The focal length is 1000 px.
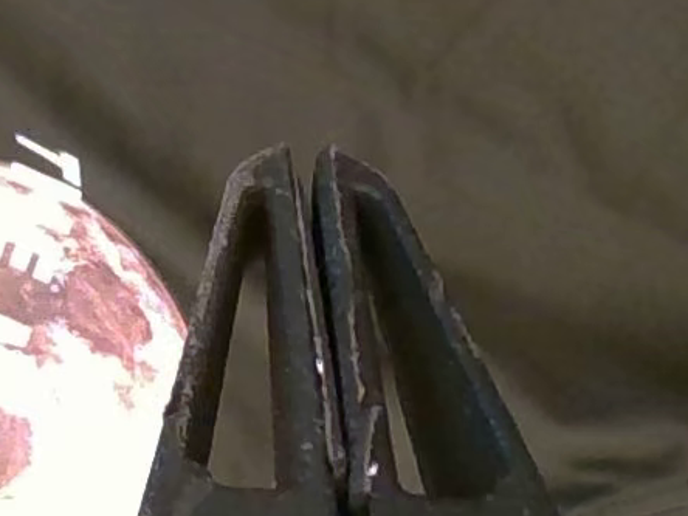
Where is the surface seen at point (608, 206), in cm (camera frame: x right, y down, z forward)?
(6.4, -1.3, 25.6)

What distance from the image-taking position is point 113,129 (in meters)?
0.248

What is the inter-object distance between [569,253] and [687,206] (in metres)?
0.030

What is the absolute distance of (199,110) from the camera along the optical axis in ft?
0.815

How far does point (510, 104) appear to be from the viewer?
0.252 metres

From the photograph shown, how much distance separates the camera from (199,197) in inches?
9.92

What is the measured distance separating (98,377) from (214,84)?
83 millimetres

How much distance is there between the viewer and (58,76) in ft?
0.805

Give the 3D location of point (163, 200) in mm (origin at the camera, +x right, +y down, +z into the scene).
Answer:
(-47, -15, 251)

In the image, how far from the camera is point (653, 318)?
259 millimetres

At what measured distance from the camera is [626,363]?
259 millimetres

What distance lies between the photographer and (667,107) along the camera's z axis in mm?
253

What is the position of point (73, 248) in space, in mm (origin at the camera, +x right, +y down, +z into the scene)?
(-71, -2, 253)

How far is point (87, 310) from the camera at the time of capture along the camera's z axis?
25.6 centimetres
